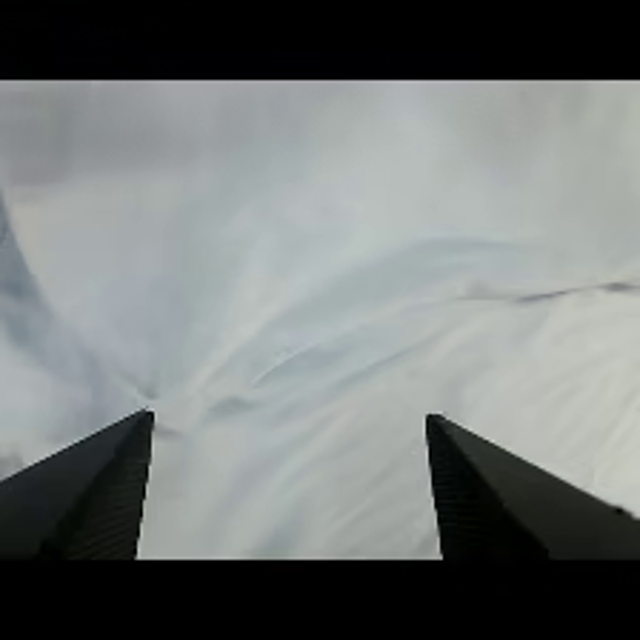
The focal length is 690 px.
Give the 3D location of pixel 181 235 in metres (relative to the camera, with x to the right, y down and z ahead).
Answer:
(-0.034, -0.028, 0.200)

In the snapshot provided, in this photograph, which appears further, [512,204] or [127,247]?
[512,204]

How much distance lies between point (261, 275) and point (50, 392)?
0.074 m

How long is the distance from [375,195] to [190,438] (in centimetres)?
10.5

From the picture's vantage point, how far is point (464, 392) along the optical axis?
308 millimetres

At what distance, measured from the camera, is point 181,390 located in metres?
0.227

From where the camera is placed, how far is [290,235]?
219 millimetres

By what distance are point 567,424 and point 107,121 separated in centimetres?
29.3

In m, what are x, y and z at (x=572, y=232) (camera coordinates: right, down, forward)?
(0.117, -0.042, 0.291)

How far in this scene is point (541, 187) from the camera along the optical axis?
0.267 metres

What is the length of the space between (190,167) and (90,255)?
37 millimetres

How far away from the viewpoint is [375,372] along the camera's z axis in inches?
10.66

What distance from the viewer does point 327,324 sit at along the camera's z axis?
24.5 cm

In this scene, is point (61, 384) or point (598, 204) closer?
point (61, 384)

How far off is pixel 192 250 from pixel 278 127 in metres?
0.044

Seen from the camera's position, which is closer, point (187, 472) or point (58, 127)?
point (58, 127)

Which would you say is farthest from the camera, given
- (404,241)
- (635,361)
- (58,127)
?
(635,361)

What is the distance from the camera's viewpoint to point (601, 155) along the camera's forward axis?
0.276 metres

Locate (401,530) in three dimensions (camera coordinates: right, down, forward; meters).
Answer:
(0.051, 0.098, 0.338)

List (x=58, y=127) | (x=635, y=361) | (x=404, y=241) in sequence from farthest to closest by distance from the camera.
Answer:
(x=635, y=361)
(x=404, y=241)
(x=58, y=127)

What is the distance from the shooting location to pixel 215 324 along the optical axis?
221 millimetres

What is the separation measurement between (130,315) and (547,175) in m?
0.168

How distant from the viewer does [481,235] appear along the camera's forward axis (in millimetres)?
263
